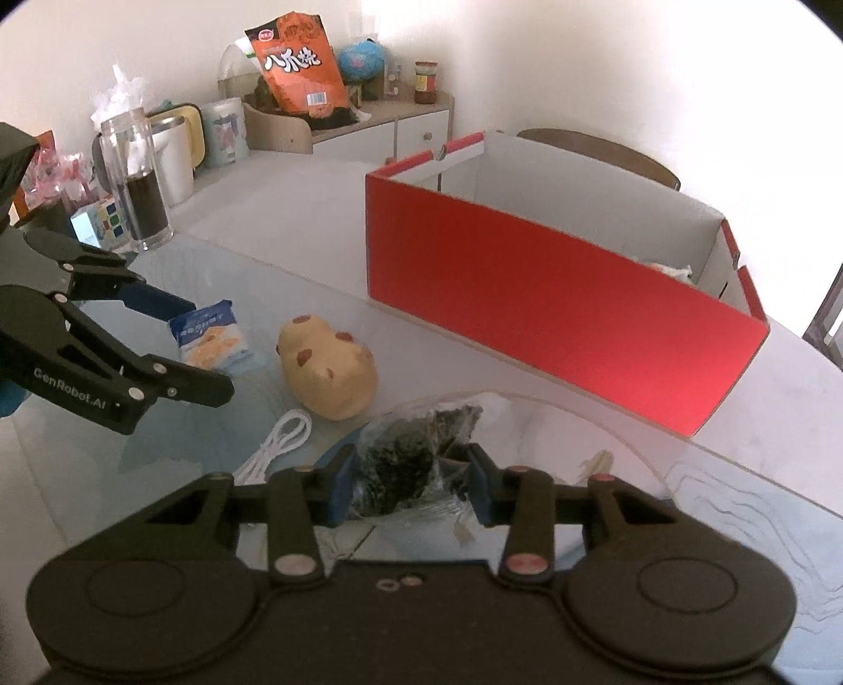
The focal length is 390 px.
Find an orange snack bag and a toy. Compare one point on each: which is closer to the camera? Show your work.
Orange snack bag: pixel (300, 70), depth: about 56.5 cm
Toy: pixel (329, 372), depth: about 20.1 cm
Comparison: 20.1 < 56.5
Closer: toy
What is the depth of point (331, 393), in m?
0.202
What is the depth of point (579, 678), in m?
0.032
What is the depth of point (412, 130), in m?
0.888
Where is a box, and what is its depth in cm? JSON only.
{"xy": [510, 243], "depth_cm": 21.8}
